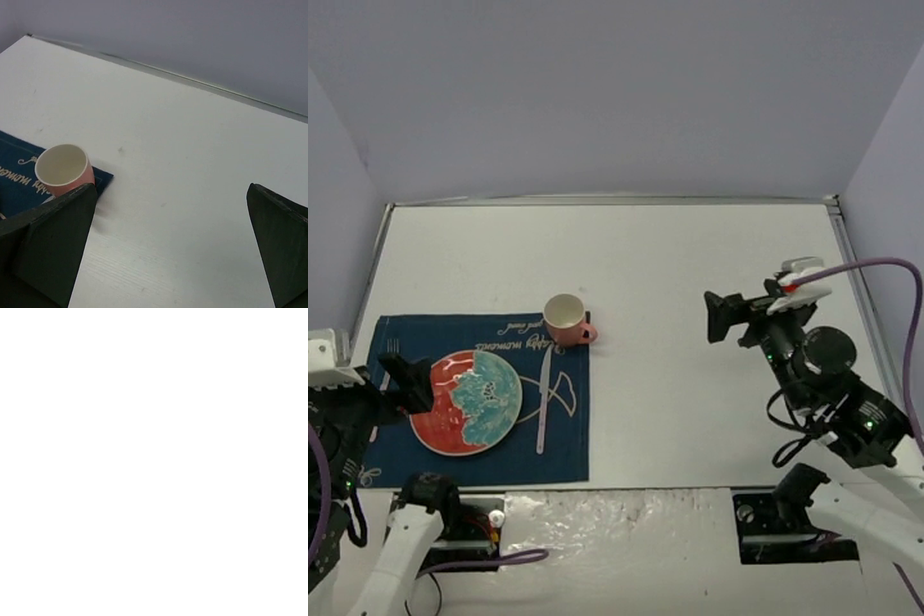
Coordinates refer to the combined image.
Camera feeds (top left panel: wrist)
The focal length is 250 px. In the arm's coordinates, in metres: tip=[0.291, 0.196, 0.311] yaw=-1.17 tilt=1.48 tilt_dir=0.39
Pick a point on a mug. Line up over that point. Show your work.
Mug: pixel (63, 168)
Where the gripper would land: (165, 279)
Gap right in the picture ≈ -0.177 m
Gap up in the picture ≈ 0.161 m
Picture right, in the arm's axes = (cos(yaw), sin(yaw)) = (cos(-1.17), sin(-1.17)) = (0.390, -0.921)
Picture up, in the arm's axes = (-sin(yaw), cos(yaw)) = (0.921, 0.390)
Move = gap right × picture right + gap up × picture up = -0.177 × (0.390, -0.921) + 0.161 × (0.921, 0.390) = (0.079, 0.226) m
New position = tip + move = (0.291, 0.196) + (0.079, 0.226) = (0.370, 0.422) m
Distance to move = √(0.079² + 0.226²) = 0.239 m
Already lined up (within 0.02 m)? 0.239 ≥ 0.02, so no
